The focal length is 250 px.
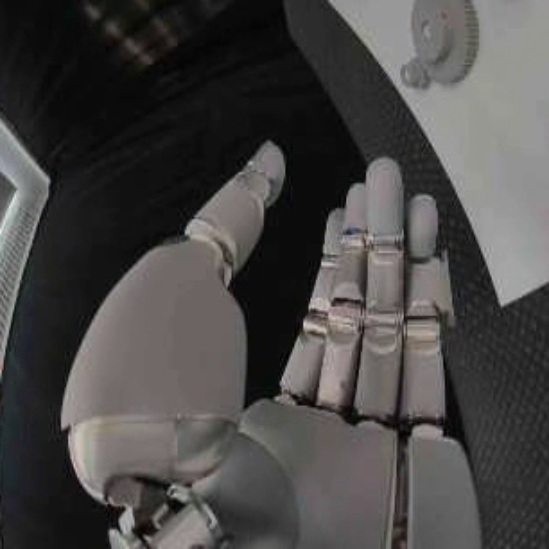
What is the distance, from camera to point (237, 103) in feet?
3.199

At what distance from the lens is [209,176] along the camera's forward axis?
88.2cm

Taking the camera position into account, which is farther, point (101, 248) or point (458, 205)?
point (101, 248)

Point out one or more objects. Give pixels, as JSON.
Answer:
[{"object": "gear", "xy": [442, 17]}]

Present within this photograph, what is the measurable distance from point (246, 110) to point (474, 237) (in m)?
0.989

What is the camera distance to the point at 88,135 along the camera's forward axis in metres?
1.227

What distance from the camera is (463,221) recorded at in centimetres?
16.9

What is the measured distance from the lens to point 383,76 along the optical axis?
21.4 cm

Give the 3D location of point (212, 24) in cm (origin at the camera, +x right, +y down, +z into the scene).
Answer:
(-29.6, -97.4, 93.1)

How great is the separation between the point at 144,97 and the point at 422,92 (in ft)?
4.814

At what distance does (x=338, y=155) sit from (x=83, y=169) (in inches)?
58.48

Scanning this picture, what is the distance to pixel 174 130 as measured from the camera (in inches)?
40.66

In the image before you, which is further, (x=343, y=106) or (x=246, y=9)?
(x=246, y=9)

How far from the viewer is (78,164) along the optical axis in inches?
49.08

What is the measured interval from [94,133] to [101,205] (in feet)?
1.848

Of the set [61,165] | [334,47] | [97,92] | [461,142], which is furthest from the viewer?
[61,165]

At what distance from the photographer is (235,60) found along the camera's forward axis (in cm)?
103.0

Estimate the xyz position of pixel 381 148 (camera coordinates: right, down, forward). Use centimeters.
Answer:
(13.5, -12.6, 27.7)
